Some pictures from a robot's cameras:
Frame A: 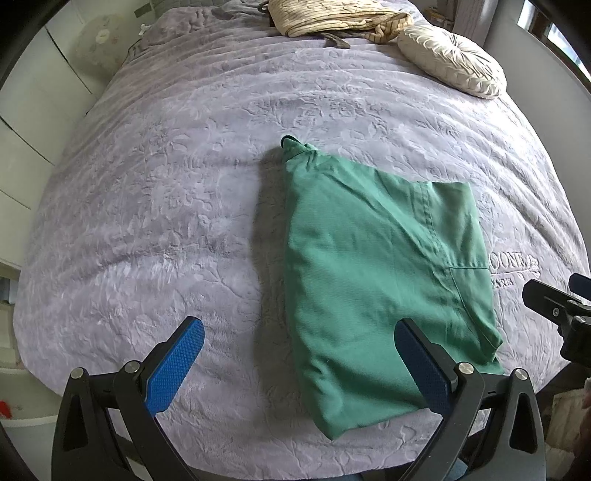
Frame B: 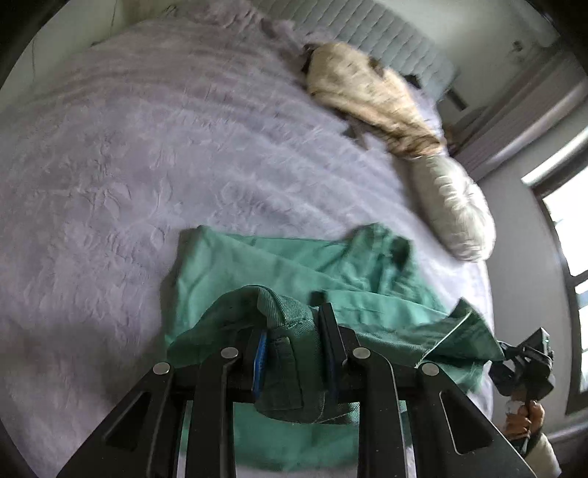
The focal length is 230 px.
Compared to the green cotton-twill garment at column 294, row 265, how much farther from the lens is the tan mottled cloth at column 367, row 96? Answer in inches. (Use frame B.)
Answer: 10 inches
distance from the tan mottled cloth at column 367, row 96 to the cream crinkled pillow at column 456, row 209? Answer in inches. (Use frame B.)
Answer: 16 inches
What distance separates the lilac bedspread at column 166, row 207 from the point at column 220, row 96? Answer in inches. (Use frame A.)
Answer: 12 inches
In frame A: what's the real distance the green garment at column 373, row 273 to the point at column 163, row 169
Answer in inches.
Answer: 16 inches
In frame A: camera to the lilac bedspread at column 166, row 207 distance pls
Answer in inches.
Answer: 13 inches
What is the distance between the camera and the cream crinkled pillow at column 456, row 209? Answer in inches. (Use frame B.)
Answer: 18 inches
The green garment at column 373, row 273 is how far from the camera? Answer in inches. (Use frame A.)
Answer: 9 inches
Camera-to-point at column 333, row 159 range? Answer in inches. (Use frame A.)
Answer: 11 inches
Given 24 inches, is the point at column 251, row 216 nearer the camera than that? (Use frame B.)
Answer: Yes
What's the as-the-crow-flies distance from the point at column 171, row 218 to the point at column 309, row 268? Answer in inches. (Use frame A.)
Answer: 10 inches
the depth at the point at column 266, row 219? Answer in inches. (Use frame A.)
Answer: 13 inches
